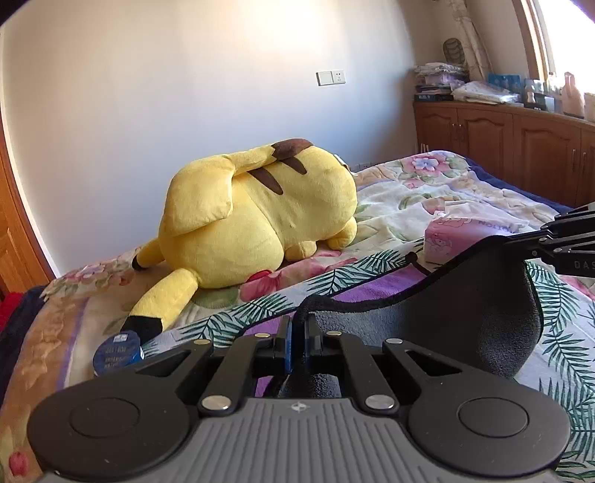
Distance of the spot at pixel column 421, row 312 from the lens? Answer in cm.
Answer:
19.6 cm, roughly.
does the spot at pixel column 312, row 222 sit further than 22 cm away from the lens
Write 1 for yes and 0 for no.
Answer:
1
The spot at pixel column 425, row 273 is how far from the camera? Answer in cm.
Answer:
The depth is 36.9 cm.
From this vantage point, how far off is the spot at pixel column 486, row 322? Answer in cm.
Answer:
The depth is 18.6 cm.
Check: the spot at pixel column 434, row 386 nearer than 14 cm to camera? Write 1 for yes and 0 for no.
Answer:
1
